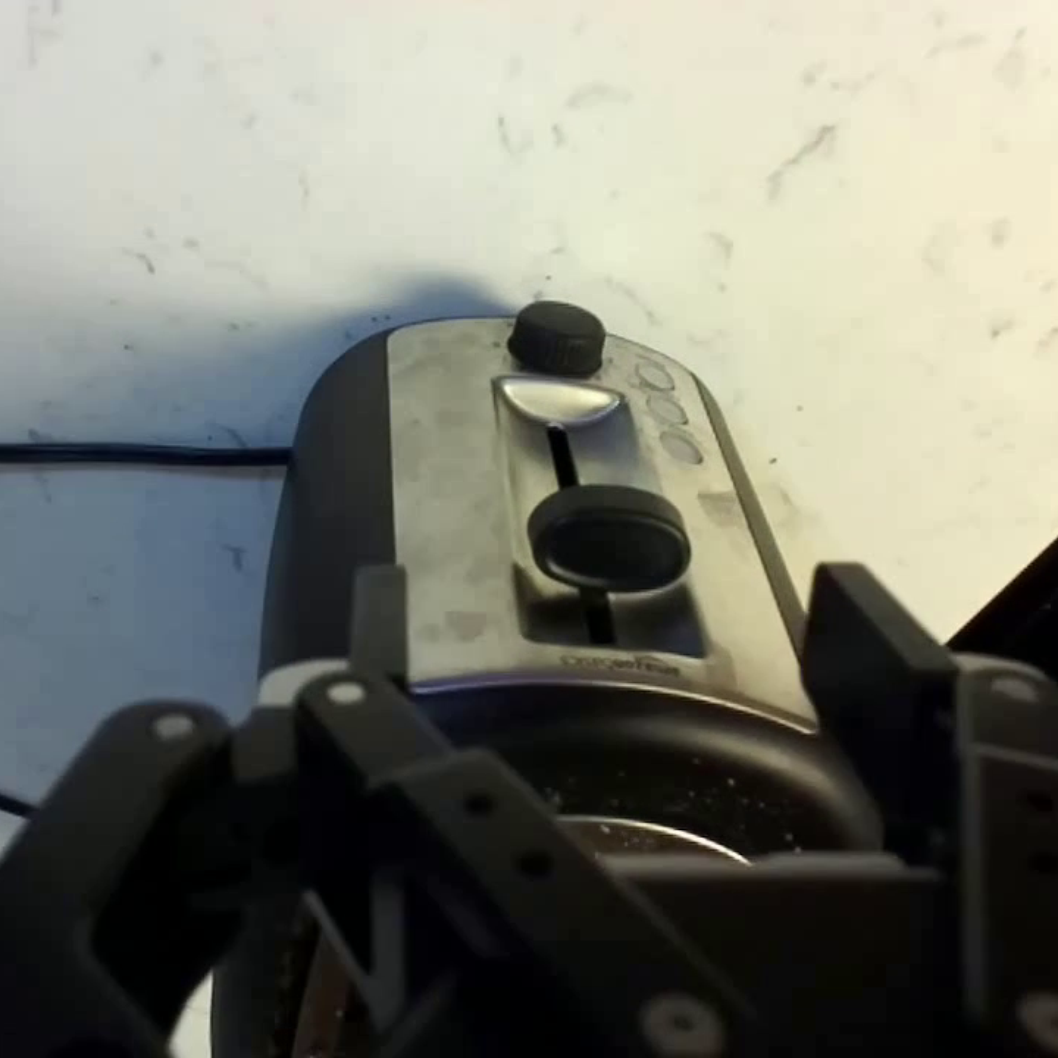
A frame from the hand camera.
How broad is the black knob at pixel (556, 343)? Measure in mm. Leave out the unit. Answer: 27
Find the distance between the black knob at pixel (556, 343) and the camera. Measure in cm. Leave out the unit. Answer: 31.4
